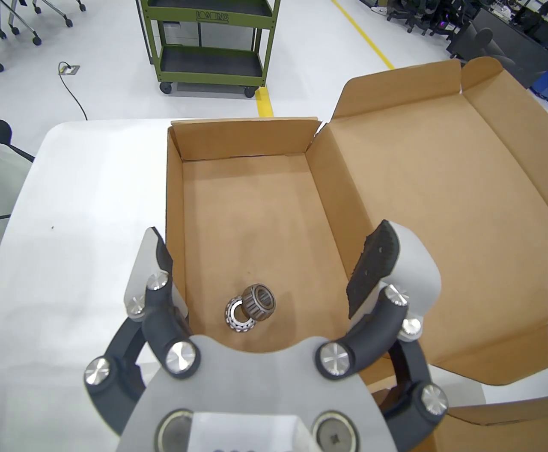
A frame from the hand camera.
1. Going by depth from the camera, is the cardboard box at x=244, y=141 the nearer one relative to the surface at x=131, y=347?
no
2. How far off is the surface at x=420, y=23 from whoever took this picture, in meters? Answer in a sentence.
The estimated depth of the surface at x=420, y=23 from the camera is 2.399 m.
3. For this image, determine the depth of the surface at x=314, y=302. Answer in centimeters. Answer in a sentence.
The z-distance from the camera to the surface at x=314, y=302 is 24.2 cm.
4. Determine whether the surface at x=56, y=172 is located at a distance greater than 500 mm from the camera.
no
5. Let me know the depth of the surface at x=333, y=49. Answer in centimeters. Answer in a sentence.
Measured from the camera, the surface at x=333, y=49 is 178.3 cm away.
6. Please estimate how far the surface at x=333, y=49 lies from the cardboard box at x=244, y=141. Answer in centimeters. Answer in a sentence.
Going straight from the surface at x=333, y=49 to the cardboard box at x=244, y=141 covers 217.0 cm.
